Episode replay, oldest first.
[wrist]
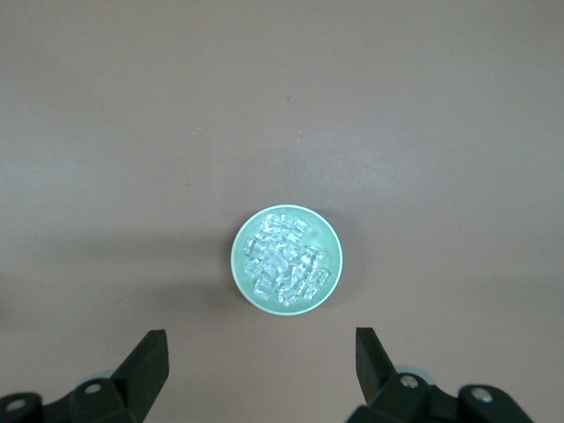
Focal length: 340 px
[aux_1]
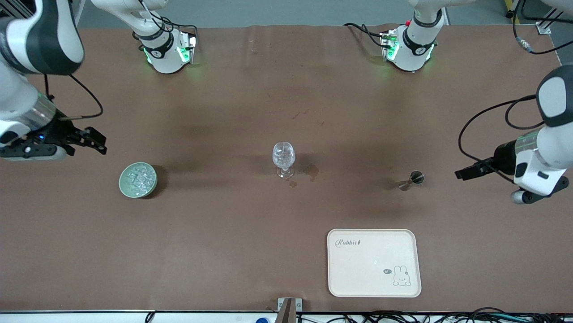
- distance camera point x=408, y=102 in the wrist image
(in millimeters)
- Depth: 454 millimeters.
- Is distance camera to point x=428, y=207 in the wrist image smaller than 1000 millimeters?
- Yes.
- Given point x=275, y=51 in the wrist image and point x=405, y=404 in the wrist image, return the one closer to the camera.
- The nearer one is point x=405, y=404 in the wrist image.
